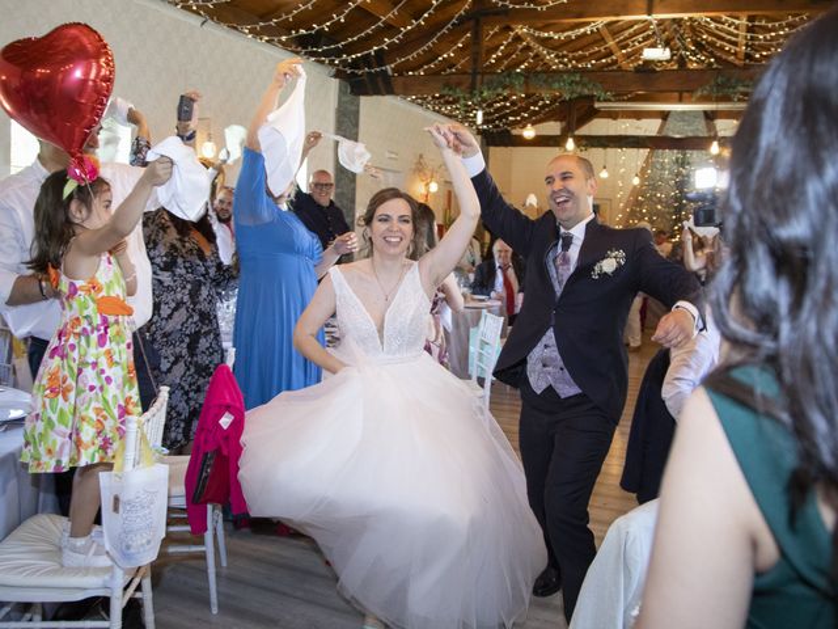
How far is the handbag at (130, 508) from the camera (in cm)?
180.5
